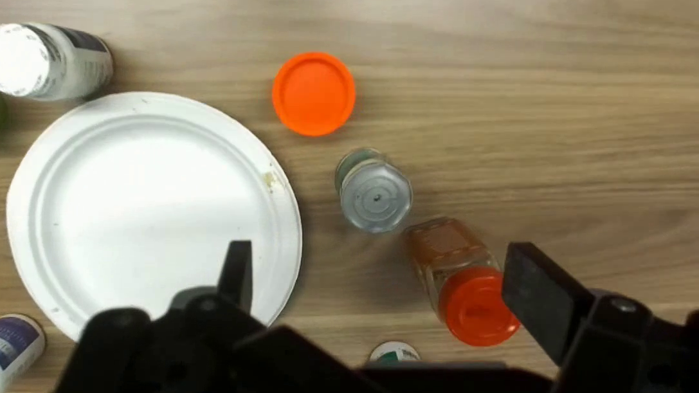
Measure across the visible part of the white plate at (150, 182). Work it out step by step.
Physical size ≈ 21.7 cm
Edges: (7, 224), (296, 200)
Size in the image = √((296 - 7)² + (224 - 200)²) = 290 px
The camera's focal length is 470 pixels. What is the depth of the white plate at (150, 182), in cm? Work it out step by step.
Depth = focal length × physical size / size in the image = 470 × 21.7 / 290 = 35.2 cm
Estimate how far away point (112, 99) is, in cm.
32.5
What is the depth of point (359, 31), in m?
0.33
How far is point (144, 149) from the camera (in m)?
0.35
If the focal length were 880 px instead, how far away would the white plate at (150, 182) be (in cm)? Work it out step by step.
Depth = focal length × physical size / size in the image = 880 × 21.7 / 290 = 65.8 cm
